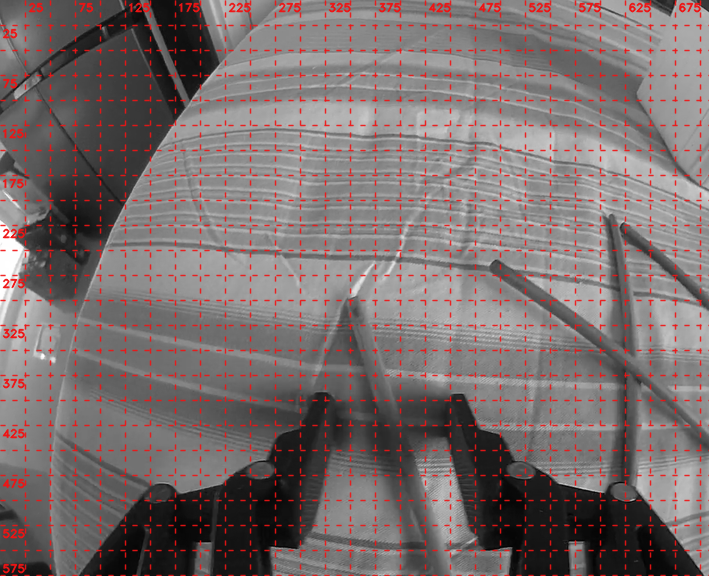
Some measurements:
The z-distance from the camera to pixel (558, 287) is 13.4 cm.
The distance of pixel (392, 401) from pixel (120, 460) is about 12.4 cm.
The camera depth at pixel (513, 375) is 12.1 cm.
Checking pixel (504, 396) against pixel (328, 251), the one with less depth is pixel (504, 396).
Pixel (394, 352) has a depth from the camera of 12.9 cm.
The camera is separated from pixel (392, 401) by 12.0 cm.
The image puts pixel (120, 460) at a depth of 11.7 cm.
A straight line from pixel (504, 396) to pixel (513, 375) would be 0.9 cm long.
